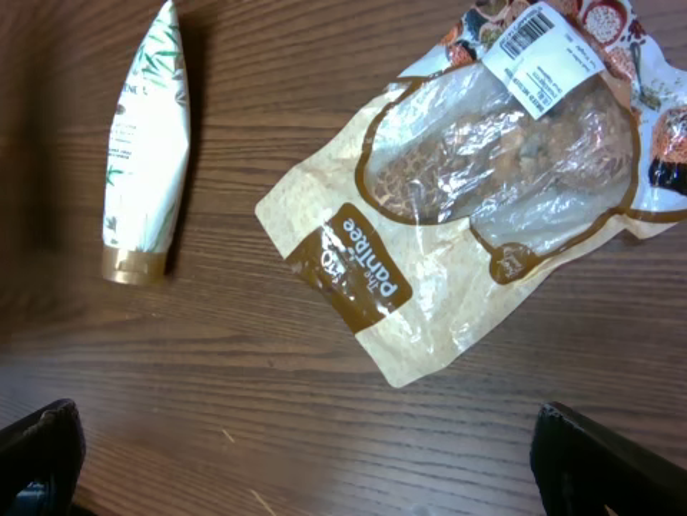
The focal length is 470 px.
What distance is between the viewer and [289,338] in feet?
1.096

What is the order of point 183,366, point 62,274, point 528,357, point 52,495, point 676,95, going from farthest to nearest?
point 62,274
point 183,366
point 528,357
point 676,95
point 52,495

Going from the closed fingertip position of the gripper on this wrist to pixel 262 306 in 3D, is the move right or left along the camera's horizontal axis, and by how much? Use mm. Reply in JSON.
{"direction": "left", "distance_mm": 52}

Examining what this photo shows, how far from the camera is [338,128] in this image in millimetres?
310

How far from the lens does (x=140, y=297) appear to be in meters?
0.388

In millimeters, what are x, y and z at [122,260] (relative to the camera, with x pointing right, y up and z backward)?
(-168, -2, -339)

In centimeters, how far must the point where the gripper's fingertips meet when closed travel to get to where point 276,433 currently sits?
26.9

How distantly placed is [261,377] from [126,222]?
15.4 cm

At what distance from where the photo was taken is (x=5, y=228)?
1.502 ft

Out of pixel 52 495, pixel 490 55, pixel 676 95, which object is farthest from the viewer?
pixel 490 55

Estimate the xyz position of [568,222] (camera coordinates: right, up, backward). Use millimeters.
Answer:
(113, 18, -243)

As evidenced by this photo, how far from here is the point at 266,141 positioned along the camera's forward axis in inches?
13.04

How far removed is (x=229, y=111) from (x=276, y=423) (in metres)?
0.236

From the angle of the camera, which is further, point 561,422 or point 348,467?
point 348,467

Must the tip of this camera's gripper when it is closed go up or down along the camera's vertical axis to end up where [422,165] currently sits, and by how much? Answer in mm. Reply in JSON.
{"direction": "up", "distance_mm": 86}

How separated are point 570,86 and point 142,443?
41.4 cm

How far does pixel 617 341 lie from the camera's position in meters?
0.257

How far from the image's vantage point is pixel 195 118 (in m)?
0.355

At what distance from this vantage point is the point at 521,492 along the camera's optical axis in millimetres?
280

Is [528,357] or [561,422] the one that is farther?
[528,357]

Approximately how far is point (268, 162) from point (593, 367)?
23.9 centimetres

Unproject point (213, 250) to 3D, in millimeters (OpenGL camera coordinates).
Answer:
(-101, 6, -355)

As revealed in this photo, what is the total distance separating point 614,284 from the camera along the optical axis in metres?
0.256

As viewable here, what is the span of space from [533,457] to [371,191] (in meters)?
0.196

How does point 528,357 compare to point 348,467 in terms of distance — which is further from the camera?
point 348,467

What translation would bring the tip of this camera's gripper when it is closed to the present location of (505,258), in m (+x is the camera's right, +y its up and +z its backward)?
(0.093, 0.034, -0.157)

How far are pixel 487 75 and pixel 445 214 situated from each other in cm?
7.7
